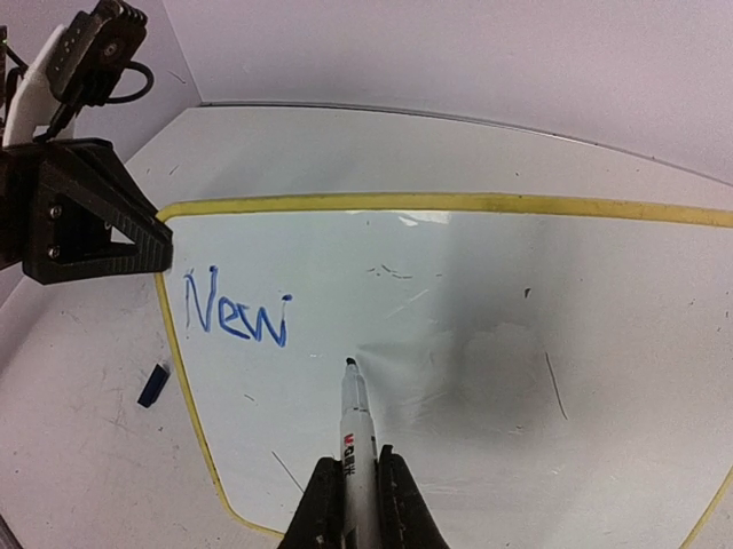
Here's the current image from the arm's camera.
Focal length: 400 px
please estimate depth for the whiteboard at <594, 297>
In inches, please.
roughly 4.8in
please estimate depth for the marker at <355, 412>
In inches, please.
roughly 4.5in
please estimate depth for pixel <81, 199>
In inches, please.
roughly 5.8in
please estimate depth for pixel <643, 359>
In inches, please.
roughly 4.8in
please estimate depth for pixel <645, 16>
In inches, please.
roughly 12.3in
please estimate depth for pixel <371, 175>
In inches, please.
roughly 18.3in
